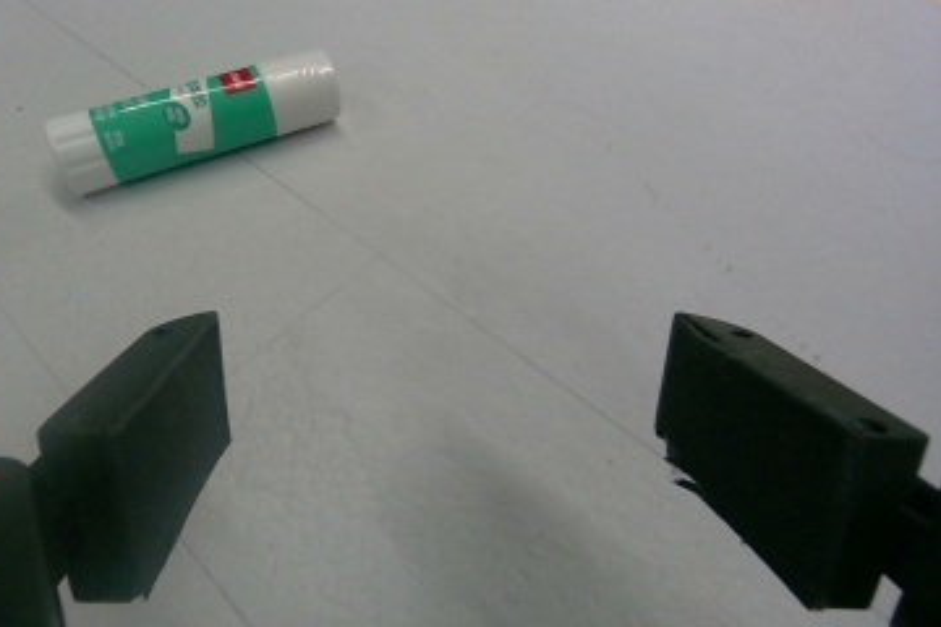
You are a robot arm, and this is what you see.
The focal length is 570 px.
The span of the glue stick @ (x=179, y=124) along its longest direction is 10 cm.
